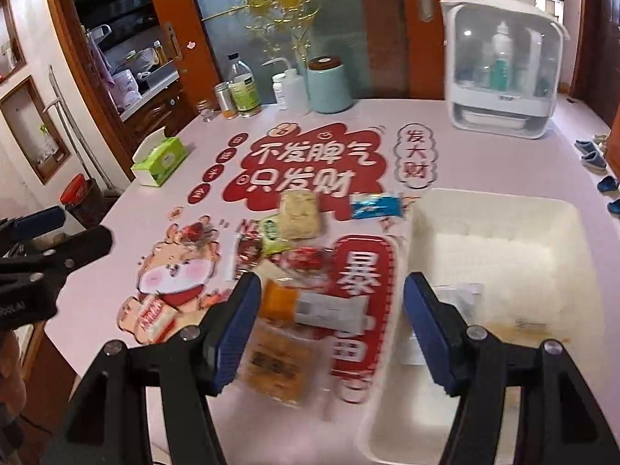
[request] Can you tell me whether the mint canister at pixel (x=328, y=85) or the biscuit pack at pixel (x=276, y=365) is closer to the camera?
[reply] It looks like the biscuit pack is nearer.
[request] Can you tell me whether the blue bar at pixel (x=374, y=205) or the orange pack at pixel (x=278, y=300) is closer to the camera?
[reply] It looks like the orange pack is nearer.
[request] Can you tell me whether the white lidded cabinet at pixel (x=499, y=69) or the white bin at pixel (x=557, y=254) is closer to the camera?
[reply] It looks like the white bin is nearer.
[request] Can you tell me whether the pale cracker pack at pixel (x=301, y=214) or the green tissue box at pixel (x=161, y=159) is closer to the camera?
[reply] It looks like the pale cracker pack is nearer.
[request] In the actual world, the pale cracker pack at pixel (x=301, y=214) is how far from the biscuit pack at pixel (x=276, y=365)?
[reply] My estimate is 226 mm.
